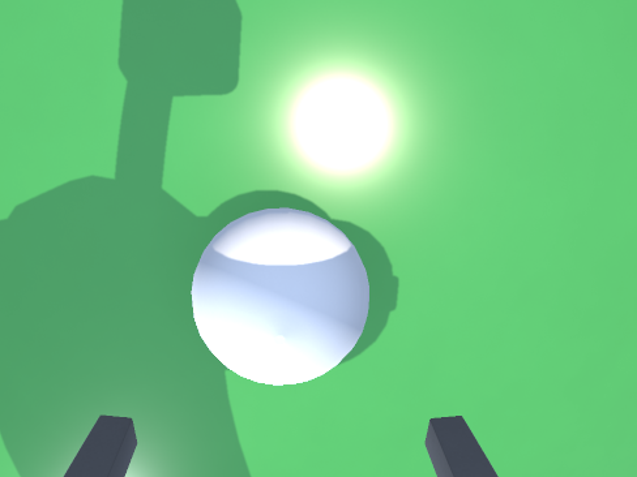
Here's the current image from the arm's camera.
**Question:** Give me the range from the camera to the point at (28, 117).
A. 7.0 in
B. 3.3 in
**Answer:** A

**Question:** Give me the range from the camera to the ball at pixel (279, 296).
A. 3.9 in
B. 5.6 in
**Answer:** B

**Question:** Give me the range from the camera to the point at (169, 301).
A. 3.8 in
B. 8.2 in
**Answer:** B

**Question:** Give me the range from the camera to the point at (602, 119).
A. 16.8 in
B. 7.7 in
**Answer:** B

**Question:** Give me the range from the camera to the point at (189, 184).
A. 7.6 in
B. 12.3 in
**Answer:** A

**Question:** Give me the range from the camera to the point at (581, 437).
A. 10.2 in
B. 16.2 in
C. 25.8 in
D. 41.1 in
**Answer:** A

